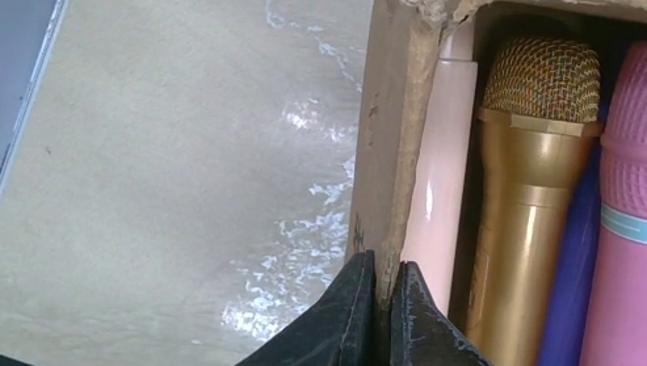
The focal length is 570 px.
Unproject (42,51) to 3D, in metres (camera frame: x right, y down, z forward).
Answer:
(-0.152, -0.073, 0.338)

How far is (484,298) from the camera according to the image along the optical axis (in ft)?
0.727

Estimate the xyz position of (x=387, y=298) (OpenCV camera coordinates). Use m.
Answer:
(0.013, 0.022, 0.110)

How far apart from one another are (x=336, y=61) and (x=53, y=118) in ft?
0.524

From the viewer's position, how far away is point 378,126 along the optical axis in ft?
0.419

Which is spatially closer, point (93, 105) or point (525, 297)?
point (525, 297)

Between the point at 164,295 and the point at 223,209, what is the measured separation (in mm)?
59

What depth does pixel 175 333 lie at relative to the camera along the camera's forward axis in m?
0.336

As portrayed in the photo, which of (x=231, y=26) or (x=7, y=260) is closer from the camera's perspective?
(x=231, y=26)

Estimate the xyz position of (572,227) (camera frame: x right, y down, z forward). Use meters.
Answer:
(0.099, 0.018, 0.214)

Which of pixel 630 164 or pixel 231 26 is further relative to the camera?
pixel 231 26

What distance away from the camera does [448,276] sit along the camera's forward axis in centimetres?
21.4

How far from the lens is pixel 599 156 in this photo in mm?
202

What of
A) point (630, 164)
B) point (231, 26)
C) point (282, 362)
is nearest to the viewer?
point (282, 362)

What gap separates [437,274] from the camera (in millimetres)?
210

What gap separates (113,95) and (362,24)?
14.3 cm

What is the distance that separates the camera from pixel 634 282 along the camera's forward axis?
0.629 ft

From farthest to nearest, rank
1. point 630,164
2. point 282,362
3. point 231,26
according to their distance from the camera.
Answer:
point 231,26 > point 630,164 > point 282,362

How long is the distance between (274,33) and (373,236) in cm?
21.2

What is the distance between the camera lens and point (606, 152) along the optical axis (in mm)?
191

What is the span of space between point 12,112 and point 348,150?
187 mm

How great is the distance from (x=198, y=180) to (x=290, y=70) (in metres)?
0.080

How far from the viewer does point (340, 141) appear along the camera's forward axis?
0.318 metres
